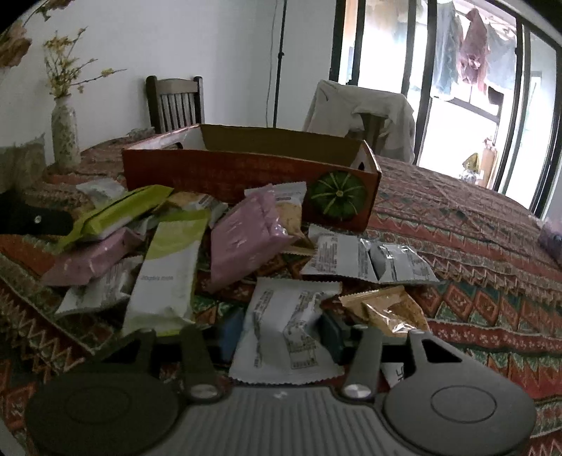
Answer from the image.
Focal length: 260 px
### Point to a long white-and-green packet. It may not be in the frame, in which case answer "null".
(169, 274)

### Is a white packet in the frame? Return a boolean.
True

### Where in the image do you see a tan crinkled packet, and how far from the camera (in mm)? It may not be in the frame, in which case answer "null".
(390, 309), 173 millimetres

### Estimate how far from the lens the pink packet @ (242, 235) is. It may not be in the frame, in which case answer "null".
Approx. 198 millimetres.

